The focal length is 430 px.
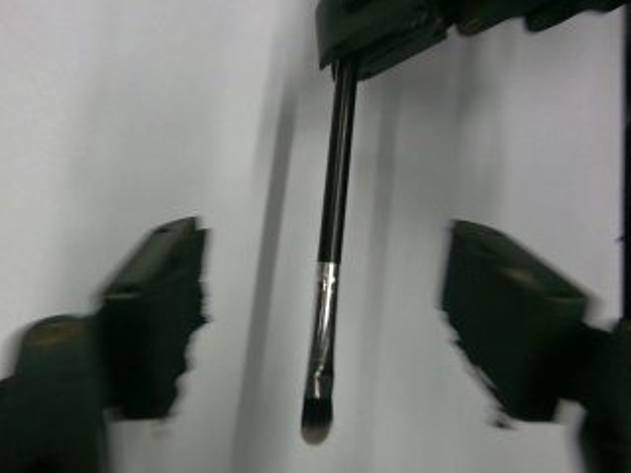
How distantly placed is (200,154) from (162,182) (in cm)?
2.2

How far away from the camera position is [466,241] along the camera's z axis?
0.309 ft

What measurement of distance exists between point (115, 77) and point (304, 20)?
0.099m

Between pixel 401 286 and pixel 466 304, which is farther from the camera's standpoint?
pixel 401 286

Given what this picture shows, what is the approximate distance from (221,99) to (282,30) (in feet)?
0.155

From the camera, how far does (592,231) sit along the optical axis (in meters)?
0.211

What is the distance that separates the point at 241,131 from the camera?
20.4cm

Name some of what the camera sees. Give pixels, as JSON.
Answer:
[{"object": "makeup brush", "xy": [330, 257]}]

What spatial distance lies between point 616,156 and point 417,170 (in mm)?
98

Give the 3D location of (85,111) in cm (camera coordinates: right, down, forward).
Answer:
(-11.2, -6.1, 19.9)

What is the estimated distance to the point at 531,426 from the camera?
0.195 metres

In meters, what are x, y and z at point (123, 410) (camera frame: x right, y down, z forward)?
(-0.034, 0.031, 0.072)

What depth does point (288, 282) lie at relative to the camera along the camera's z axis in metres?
0.195

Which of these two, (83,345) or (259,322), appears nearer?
(83,345)

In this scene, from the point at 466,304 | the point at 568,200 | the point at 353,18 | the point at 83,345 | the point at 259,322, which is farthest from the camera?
the point at 568,200

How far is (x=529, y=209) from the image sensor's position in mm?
210

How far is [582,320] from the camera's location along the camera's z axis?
0.236 ft

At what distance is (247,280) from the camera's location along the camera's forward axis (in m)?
0.194
